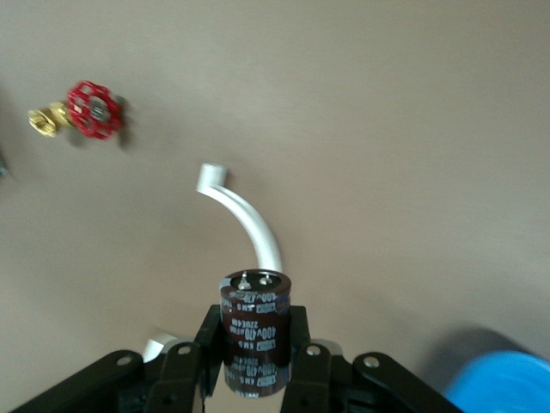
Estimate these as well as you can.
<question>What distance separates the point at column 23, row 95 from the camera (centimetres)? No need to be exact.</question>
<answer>35 centimeters.</answer>
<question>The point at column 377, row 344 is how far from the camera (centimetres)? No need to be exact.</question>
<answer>28 centimeters.</answer>
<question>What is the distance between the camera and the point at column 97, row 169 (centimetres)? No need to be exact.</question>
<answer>34 centimeters.</answer>
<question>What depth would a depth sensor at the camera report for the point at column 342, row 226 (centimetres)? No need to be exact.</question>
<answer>28 centimeters.</answer>
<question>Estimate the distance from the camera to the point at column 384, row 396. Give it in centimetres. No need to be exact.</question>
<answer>10 centimeters.</answer>
